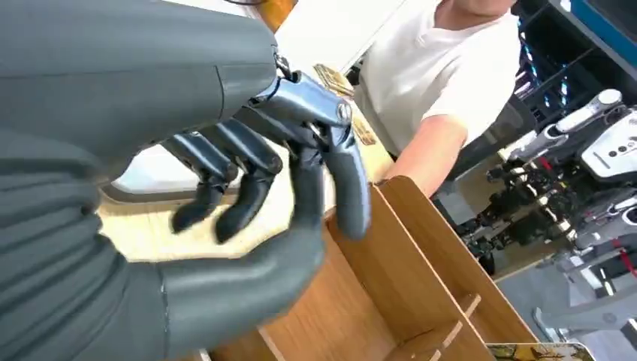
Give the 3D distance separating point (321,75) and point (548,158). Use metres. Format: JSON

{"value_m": 1.829}

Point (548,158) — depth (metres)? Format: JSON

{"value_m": 1.875}

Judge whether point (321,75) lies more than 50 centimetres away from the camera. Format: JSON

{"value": true}

